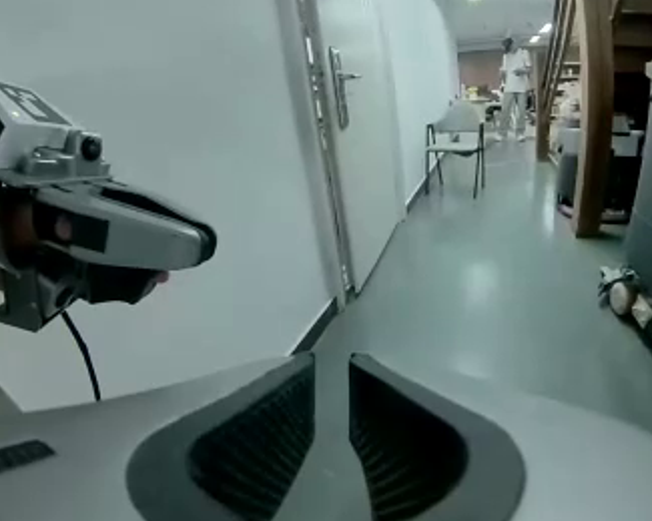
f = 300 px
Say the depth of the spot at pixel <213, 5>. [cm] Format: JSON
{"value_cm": 65.7}
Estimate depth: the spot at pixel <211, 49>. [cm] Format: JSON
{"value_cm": 69.8}
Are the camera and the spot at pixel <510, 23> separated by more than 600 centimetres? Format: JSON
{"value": false}
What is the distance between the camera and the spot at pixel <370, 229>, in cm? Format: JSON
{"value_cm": 165.0}
